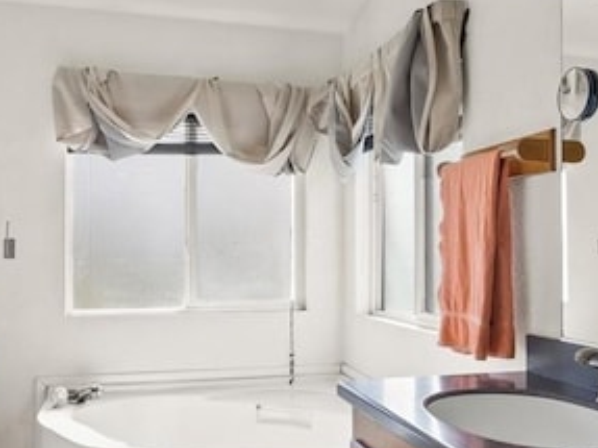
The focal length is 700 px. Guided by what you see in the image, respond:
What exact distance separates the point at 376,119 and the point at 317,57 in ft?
3.85

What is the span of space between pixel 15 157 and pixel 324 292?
5.70 feet

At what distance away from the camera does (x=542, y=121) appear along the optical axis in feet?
6.48

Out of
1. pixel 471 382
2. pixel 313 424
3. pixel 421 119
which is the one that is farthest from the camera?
pixel 313 424

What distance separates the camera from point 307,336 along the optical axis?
12.7 feet

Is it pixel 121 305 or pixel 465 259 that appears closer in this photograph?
pixel 465 259

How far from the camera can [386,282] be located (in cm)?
353

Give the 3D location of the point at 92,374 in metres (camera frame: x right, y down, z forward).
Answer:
(-1.05, 0.77, 3.61)

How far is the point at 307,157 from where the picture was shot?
12.4 feet

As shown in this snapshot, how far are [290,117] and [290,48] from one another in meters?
0.46

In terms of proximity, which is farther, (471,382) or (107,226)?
(107,226)

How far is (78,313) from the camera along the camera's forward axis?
3.64 metres

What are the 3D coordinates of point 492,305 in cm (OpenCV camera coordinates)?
(59, 25, 208)

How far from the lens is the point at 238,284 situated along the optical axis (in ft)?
12.9

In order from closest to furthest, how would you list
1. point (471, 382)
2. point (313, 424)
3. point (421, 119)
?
point (471, 382), point (421, 119), point (313, 424)

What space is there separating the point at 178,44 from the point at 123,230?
3.37ft

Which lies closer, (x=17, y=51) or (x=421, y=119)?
(x=421, y=119)

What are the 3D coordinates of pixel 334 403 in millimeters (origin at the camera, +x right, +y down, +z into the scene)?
(179, 892, 3423)

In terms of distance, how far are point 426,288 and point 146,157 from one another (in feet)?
5.58

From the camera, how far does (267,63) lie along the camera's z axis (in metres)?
3.89

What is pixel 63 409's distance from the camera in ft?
10.6

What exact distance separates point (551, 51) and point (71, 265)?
105 inches

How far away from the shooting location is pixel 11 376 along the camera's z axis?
11.6 ft
